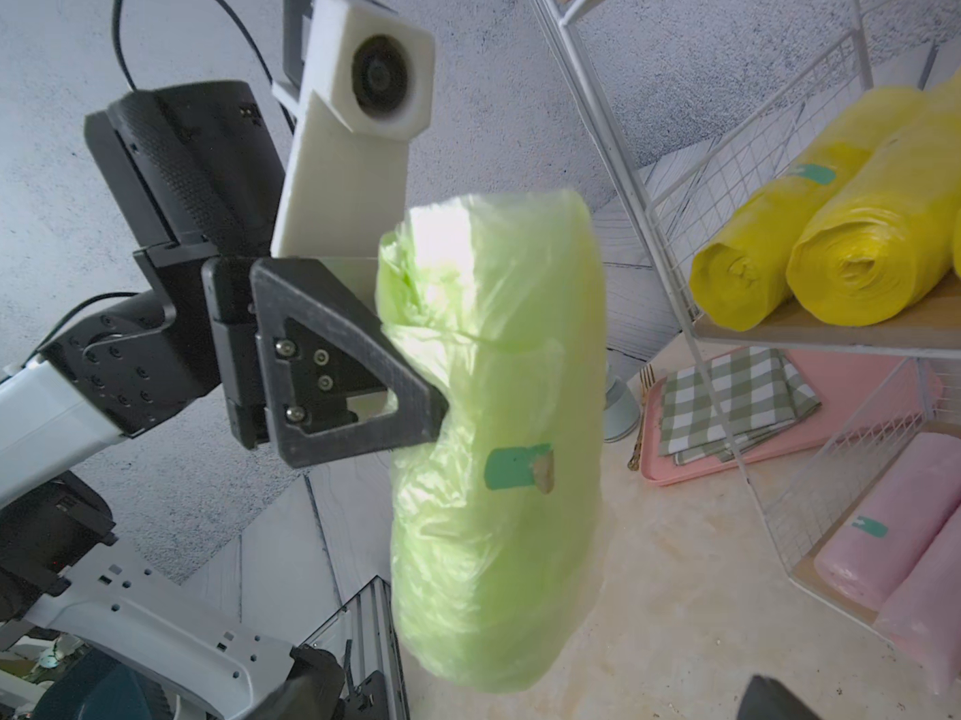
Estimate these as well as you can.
**From the gripper's perspective, how far above or below its aim is the small teal label seen at x=815, y=172?
Options: 9.2 centimetres up | 9.2 centimetres down**
9.2 centimetres up

**Right or left: which way to slide the gripper toward the small teal label seen at x=815, y=172?
Options: right | left**
right

**What's the remaining forward stroke to the small teal label seen at x=815, y=172?
Options: 18.4 centimetres | 8.5 centimetres**
18.4 centimetres

